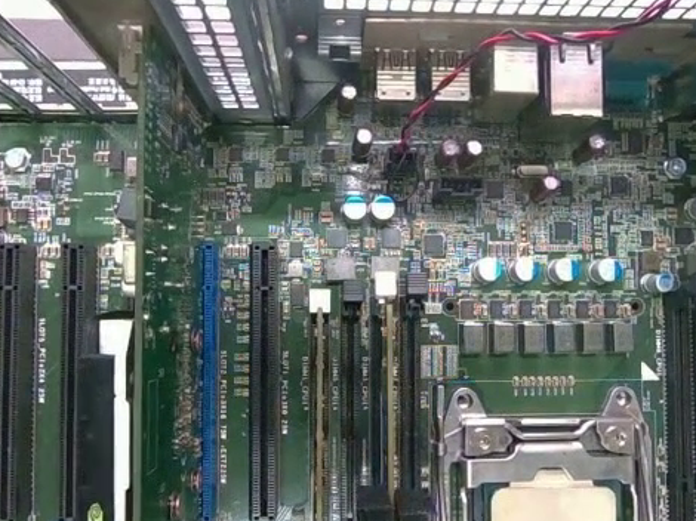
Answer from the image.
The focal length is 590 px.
Seen from the camera, the processor socket near (550, 487) lies at a depth of 19.0 cm.
The processor socket near (550, 487) and point (442, 293) are 7.4 cm apart.
From the lens, point (442, 293) is about 20.2 cm away.
The distance from the camera to point (52, 367) is 19.4 cm.
The distance from the camera to point (345, 64) is 19.3 cm.
Measured from the camera, the closer of point (129, 370) and point (541, 259) is point (129, 370).
